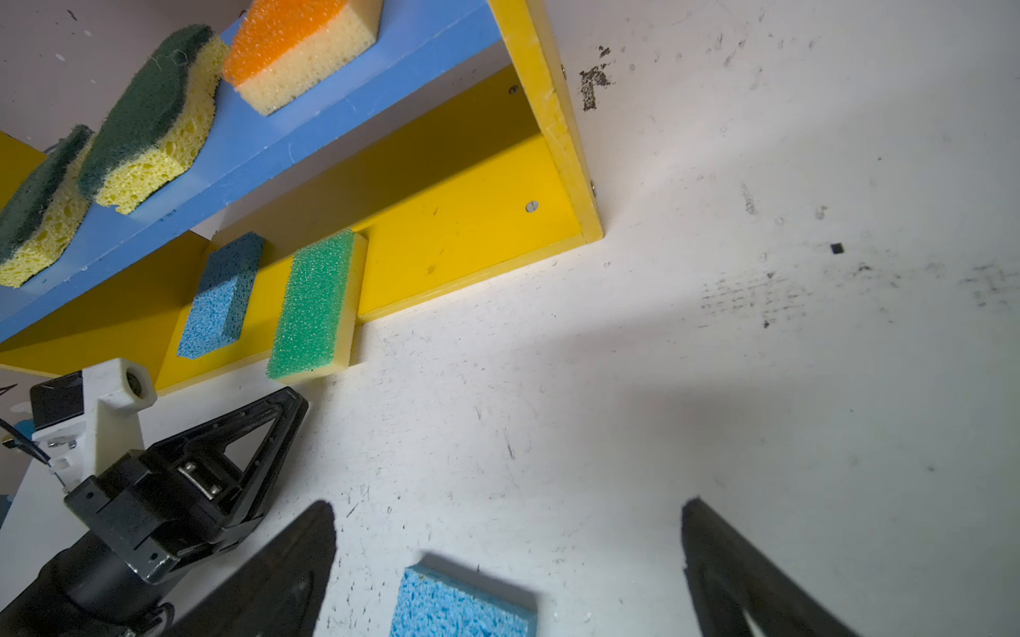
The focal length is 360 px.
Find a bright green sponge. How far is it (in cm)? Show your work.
Location: (324, 284)
Edges: (304, 380), (339, 232)
Apparent size = √((339 − 304)² + (380 − 232)²) = 152 px
Real size ≈ 11.9 cm
Depth = focal length × real size / apparent size = 360 × 11.9 / 152 = 28.2 cm
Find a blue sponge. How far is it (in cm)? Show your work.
Location: (214, 324)
Edges: (204, 354), (244, 234)
Apparent size = √((244 − 204)² + (354 − 234)²) = 126 px
Real size ≈ 12.7 cm
Depth = focal length × real size / apparent size = 360 × 12.7 / 126 = 36.3 cm
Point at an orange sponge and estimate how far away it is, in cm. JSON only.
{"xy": [299, 38], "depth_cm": 14.3}
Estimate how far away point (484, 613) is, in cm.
17.2
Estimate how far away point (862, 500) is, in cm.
14.3
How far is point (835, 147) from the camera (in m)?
0.196
